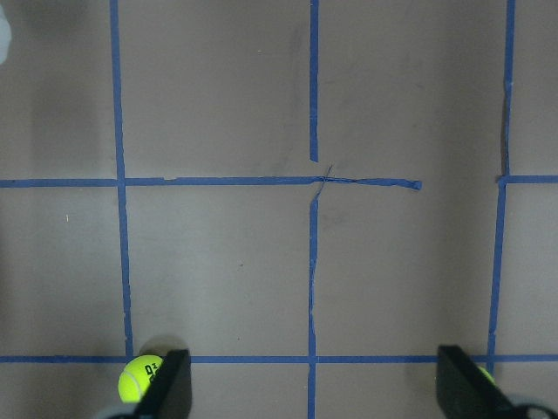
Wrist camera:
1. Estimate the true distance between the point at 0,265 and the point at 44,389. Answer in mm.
180
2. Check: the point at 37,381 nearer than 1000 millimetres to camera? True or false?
True
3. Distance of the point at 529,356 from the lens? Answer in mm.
541
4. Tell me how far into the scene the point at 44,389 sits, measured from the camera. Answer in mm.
551
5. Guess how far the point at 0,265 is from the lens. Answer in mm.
529
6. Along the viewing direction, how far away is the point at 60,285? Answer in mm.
532
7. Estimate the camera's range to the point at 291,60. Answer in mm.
495
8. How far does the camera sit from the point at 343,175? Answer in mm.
512
